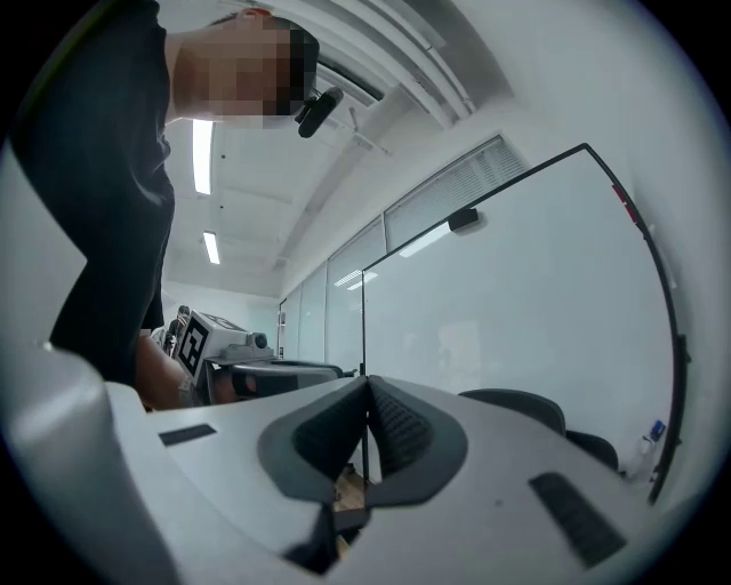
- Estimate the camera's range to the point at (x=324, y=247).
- ~98.5 inches
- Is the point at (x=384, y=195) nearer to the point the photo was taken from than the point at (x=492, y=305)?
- no
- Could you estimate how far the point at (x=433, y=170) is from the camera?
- ~45.5 inches
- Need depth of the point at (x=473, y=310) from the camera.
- ~20.7 inches
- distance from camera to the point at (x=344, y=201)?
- ~89.2 inches
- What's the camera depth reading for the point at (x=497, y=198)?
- ~18.9 inches
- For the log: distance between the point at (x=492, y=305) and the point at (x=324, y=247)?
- ~93.9 inches
